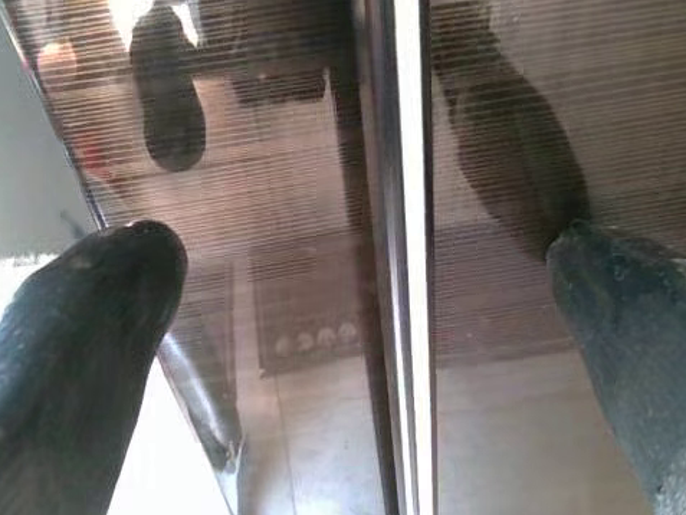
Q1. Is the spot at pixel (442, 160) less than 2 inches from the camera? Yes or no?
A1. no

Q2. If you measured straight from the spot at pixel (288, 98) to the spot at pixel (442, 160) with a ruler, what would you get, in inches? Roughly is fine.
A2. about 1 inch

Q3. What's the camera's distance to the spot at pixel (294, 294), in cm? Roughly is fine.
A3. about 14 centimetres

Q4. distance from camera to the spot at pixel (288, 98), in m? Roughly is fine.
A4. about 0.09 metres

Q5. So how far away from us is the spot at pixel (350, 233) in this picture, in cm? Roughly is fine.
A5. about 11 centimetres

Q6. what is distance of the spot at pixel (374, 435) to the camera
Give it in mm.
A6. about 146 millimetres

